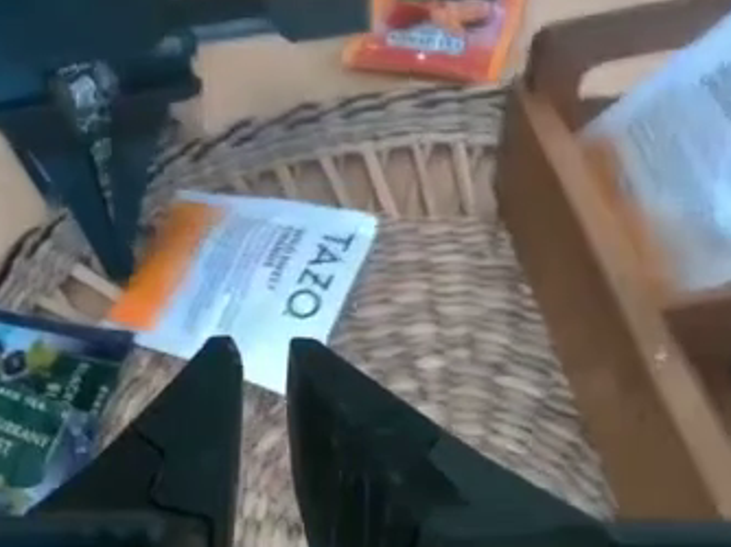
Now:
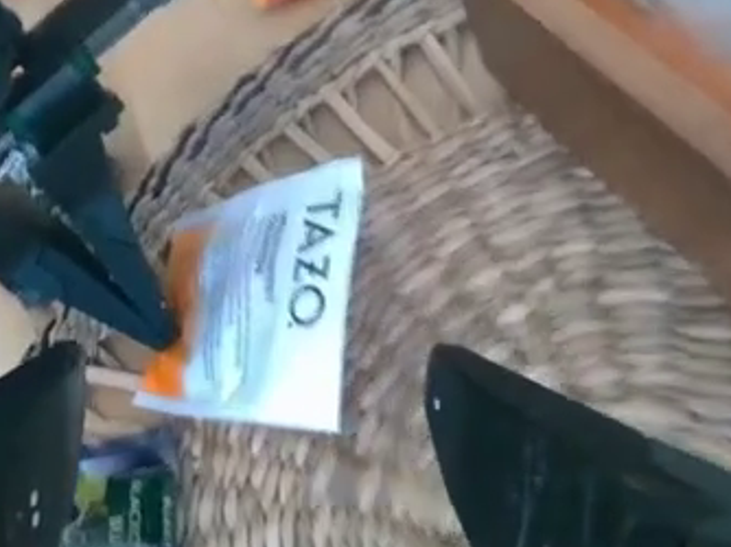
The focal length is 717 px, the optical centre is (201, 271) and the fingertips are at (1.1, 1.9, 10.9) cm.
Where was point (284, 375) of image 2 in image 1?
[261, 345]
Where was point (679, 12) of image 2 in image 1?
[642, 202]
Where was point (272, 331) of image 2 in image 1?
[265, 312]
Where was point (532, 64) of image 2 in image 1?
[530, 196]
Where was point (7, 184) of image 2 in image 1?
[69, 98]
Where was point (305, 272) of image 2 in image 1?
[309, 280]
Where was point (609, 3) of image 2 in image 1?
[601, 175]
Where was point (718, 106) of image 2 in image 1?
[640, 272]
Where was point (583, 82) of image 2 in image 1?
[563, 220]
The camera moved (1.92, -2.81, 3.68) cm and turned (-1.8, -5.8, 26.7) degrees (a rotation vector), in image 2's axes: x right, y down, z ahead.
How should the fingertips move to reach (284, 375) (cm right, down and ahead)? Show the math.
In image 1: (261, 345)
Lens distortion: small
Without the rotation = (261, 345) rotated by (1.8, 5.8, -26.7) degrees = (354, 272)
Shift in y = 272 - 375 = -103 px
Pixels from centre = 272 - 271 = 1 px
Depth = (focal length · move down - pixels from centre · move ahead) / shift = (717 · (-2.81) - 1 · 3.68) / (-103) = (-2014.77 - 3.68) / (-103) = -2018.45 / (-103) = 19.6 cm
Right of the camera = (x - centre x) · depth / focal length = (284 - 201) · 19.6 / 717 = 2.3 cm
Down from the camera = (y - centre y) · depth / focal length = (375 - 271) · 19.6 / 717 = 2.8 cm
Offset = (right, down, depth) - fingertips = (2.3, 2.8, 19.6) - (1.1, 1.9, 10.9) = (1.2, 0.9, 8.7) cm
Would the fingertips close on that exact spot? no
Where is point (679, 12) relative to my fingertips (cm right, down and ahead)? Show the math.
In image 1: (642, 202)
Lens distortion: small
Without the rotation = (642, 202) rotated by (1.8, 5.8, -26.7) degrees = (659, -49)
Shift in y = -49 - 12 = -61 px
Pixels from centre = -49 - 271 = -320 px
Depth = (focal length · move down - pixels from centre · move ahead) / shift = (717 · (-2.81) - (-320) · 3.68) / (-61) = (-2014.77 - (-1177.6)) / (-61) = -837.17 / (-61) = 13.7 cm
Right of the camera ≈ 9.3 cm
Down from the camera ≈ -5.0 cm
Offset = (right, down, depth) - fingertips = (9.3, -5.0, 13.7) - (1.1, 1.9, 10.9) = (8.2, -6.9, 2.8) cm
Would the fingertips close on that exact spot? no
